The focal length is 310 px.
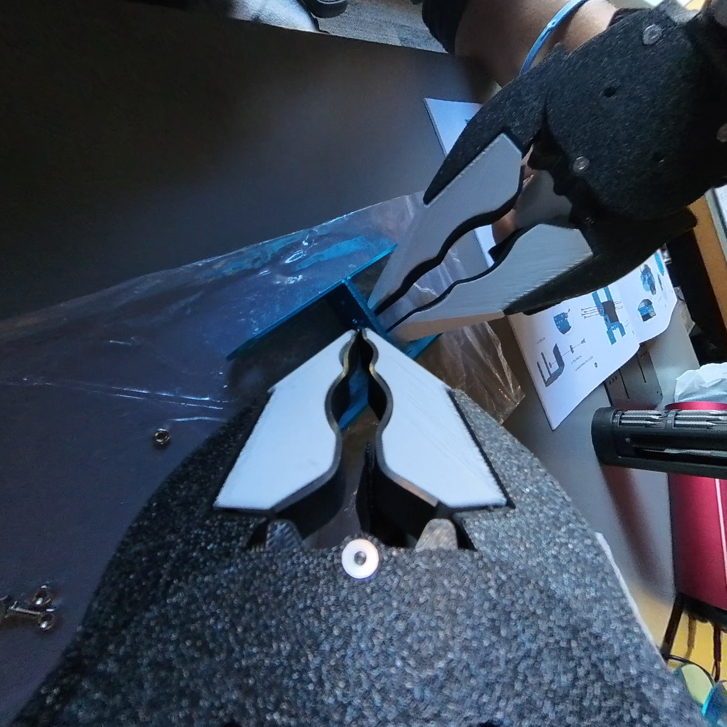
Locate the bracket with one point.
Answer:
[314, 303]

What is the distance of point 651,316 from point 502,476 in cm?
43.8

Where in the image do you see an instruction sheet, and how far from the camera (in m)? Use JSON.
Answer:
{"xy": [590, 338], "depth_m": 0.307}

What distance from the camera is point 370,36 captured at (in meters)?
1.301

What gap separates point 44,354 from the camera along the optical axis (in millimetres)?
110

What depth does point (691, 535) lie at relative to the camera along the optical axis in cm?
31.9

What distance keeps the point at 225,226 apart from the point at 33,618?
0.531 ft

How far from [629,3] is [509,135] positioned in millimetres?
1652

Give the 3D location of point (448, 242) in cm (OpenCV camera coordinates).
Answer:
(4.1, -5.9, 14.8)

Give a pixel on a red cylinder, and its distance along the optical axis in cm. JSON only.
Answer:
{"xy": [700, 531], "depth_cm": 31.3}

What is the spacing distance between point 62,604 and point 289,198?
0.193 meters

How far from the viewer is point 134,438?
0.390ft

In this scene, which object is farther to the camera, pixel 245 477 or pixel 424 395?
pixel 424 395

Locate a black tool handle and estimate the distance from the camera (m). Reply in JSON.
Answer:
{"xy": [660, 438], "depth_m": 0.249}

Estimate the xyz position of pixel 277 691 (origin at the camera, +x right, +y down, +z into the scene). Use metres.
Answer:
(-0.011, 0.041, 0.039)

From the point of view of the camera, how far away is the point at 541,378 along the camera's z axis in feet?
0.853

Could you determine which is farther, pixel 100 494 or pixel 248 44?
pixel 248 44

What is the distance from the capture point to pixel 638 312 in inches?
14.12

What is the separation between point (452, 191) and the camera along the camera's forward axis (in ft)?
0.452

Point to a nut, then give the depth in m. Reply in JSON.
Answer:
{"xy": [160, 436], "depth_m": 0.123}

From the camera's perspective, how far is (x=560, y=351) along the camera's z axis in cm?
28.1
